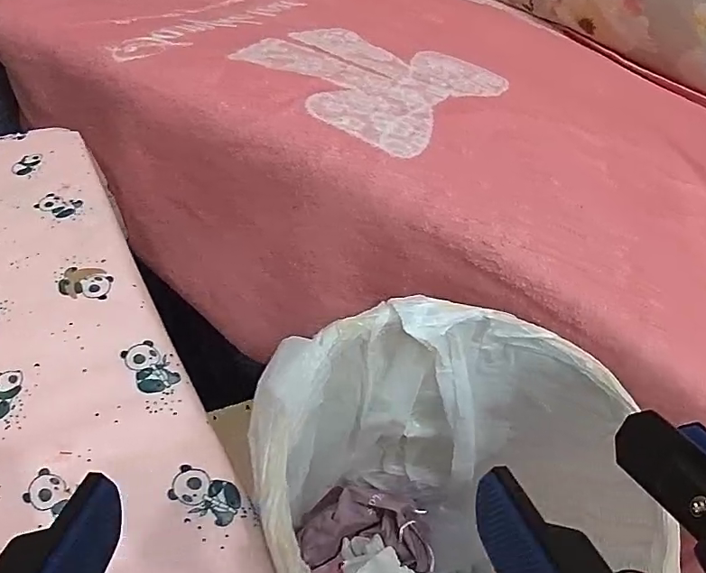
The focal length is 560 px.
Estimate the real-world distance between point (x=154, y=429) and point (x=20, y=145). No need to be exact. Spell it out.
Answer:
twelve inches
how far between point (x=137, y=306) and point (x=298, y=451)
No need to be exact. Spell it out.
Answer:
five inches
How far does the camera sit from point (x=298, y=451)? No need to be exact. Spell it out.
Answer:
eleven inches
